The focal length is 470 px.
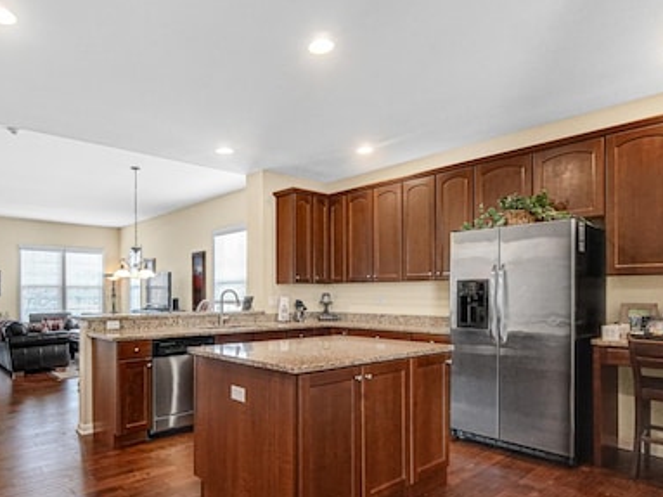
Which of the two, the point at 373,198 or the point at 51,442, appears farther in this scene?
the point at 373,198

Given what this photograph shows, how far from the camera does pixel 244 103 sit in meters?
3.57

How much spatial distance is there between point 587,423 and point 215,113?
3.60 m

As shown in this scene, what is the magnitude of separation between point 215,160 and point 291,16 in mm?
2678

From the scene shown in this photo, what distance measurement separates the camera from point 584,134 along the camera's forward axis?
394cm

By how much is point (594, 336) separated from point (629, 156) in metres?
1.31

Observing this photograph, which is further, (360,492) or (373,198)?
(373,198)

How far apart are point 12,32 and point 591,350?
4.24m

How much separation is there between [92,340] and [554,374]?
3.63m

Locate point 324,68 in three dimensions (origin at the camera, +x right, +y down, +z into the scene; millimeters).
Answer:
(-76, -1136, 3139)

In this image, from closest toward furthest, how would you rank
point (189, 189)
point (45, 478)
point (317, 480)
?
1. point (317, 480)
2. point (45, 478)
3. point (189, 189)

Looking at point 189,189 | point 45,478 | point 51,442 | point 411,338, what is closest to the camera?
point 45,478

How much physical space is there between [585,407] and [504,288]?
100cm

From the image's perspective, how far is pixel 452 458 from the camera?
3481 mm

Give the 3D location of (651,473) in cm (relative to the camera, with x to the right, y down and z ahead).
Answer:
(212, 154, 333)

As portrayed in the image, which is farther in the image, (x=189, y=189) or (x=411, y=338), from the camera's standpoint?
(x=189, y=189)

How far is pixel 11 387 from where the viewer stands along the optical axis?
533 centimetres

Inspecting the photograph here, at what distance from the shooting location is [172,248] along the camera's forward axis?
8.66m

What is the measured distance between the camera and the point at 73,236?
384 inches

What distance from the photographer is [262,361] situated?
217 centimetres

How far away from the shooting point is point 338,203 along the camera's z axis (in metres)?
5.66

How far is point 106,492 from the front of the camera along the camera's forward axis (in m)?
2.54

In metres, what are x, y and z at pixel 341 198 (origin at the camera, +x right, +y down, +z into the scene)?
(0.07, -0.56, 5.62)
